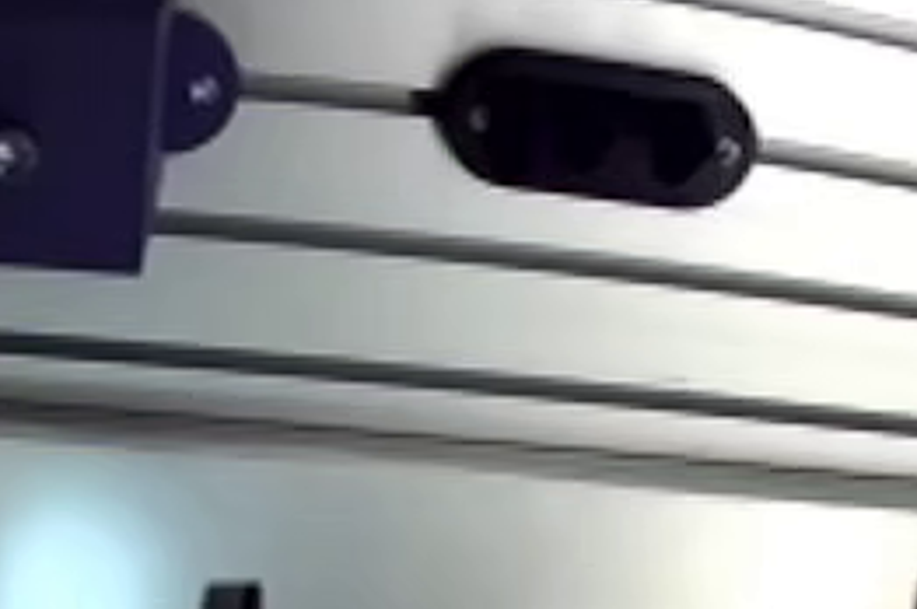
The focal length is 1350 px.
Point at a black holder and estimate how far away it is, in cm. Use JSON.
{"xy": [603, 127], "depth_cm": 41.2}
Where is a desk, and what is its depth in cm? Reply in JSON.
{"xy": [631, 407], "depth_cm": 48.6}
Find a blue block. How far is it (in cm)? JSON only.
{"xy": [26, 110], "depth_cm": 34.6}
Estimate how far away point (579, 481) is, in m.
0.490
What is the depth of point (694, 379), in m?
0.479
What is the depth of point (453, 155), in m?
0.419
